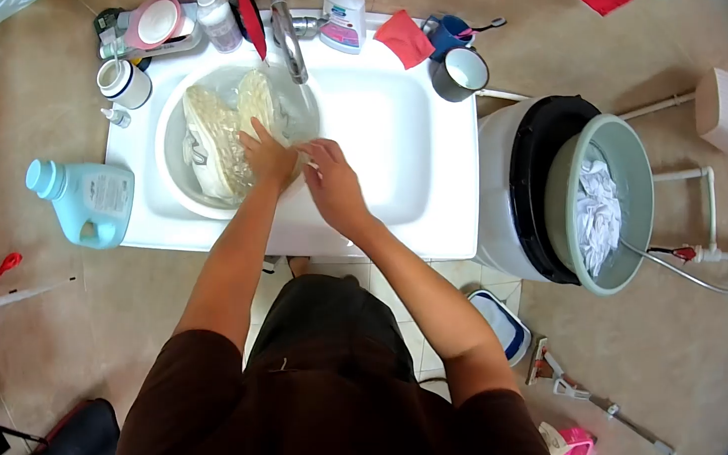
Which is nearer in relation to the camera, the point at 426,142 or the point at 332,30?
the point at 332,30

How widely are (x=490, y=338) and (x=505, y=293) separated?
1.396m

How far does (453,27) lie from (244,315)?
622 millimetres

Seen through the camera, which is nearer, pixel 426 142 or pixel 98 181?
pixel 98 181

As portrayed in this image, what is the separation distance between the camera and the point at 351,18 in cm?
43.9

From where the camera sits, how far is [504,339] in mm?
1571

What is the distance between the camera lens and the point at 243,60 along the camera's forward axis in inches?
21.04

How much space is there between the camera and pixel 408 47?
21.57 inches

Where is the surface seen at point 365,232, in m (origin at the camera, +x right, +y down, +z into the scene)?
(0.002, 0.006, 0.390)

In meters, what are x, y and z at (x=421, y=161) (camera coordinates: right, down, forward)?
(0.121, -0.137, 0.623)

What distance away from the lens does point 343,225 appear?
1.279 feet

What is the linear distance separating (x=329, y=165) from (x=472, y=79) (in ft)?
1.395

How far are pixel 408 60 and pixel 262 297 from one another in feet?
3.163

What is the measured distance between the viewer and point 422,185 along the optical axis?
24.45 inches

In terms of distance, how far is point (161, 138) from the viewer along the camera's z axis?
0.501 metres

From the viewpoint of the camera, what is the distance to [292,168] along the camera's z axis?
0.530 m

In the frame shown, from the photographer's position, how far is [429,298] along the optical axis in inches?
14.68

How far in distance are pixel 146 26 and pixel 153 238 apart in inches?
18.64

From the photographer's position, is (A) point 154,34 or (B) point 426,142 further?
(B) point 426,142

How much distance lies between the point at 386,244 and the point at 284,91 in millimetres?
454

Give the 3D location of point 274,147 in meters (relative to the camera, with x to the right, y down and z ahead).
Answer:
(-0.164, -0.150, 0.537)
